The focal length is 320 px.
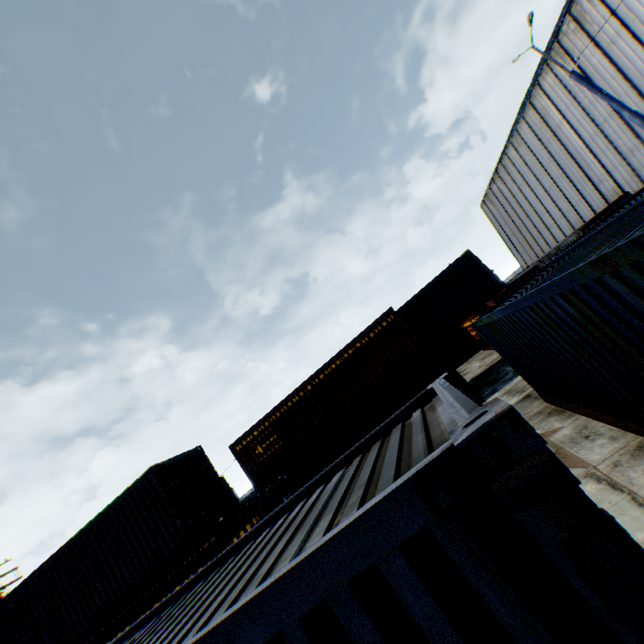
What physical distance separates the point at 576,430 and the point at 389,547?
25.4ft

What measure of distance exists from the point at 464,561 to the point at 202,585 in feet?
12.5

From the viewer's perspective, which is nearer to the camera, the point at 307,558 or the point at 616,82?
the point at 307,558

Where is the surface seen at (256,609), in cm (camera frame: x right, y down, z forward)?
(-32, 140, 156)

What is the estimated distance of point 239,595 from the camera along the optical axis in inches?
91.7

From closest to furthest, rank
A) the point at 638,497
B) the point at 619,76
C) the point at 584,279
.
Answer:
the point at 584,279, the point at 638,497, the point at 619,76

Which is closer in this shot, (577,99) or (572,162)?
(577,99)

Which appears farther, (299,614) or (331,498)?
(331,498)

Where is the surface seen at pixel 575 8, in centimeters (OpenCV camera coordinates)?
(1242, -1538, 1580)

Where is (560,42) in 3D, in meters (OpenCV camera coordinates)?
(12.93, -15.11, 17.42)

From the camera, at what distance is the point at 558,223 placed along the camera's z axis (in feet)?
83.5

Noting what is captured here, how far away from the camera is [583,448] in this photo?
6.28m

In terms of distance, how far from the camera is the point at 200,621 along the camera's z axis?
2389mm

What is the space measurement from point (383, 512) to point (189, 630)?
7.36ft

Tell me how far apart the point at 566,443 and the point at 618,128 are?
19.2 m

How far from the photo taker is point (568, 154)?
20812mm

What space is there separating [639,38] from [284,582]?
23.0 meters

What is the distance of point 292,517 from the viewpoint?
3.44 meters

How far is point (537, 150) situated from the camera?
23422 mm

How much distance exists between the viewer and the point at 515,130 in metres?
24.5

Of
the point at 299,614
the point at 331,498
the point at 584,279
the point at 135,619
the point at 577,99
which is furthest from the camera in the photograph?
the point at 577,99

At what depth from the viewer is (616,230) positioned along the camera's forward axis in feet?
16.5

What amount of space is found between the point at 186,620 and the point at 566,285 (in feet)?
17.6
